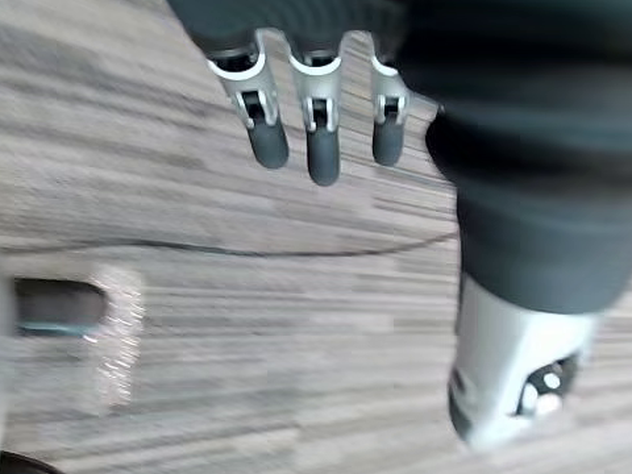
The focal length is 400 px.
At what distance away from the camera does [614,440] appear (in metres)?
1.081

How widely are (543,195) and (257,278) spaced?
0.600 metres

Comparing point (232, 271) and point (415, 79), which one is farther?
point (232, 271)

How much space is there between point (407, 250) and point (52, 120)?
0.578m

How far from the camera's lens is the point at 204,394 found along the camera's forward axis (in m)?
0.604

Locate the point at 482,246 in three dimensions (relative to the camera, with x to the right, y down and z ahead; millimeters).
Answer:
(32, 2, 72)

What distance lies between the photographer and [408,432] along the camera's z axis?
76.1 cm

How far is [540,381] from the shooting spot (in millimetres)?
73

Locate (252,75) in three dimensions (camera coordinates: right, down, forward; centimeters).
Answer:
(-2.0, -5.2, 13.1)

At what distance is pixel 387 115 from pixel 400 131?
0.012 metres

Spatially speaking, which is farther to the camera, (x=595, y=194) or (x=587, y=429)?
(x=587, y=429)

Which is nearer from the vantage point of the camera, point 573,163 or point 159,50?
point 573,163

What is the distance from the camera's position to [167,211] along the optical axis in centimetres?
58.2

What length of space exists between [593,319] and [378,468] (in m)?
0.788

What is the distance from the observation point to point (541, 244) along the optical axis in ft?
0.205

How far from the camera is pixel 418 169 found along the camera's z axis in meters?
0.777

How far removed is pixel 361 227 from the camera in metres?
0.717

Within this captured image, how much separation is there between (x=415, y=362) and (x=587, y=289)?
76.6 centimetres

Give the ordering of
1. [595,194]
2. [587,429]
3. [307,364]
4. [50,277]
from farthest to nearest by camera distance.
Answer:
[587,429], [307,364], [50,277], [595,194]

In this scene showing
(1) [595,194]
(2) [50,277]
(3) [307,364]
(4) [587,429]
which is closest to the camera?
(1) [595,194]

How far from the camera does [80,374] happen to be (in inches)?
21.41

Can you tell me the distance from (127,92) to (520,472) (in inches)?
43.55

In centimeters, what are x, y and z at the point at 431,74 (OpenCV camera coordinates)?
(1.9, -2.8, 6.5)
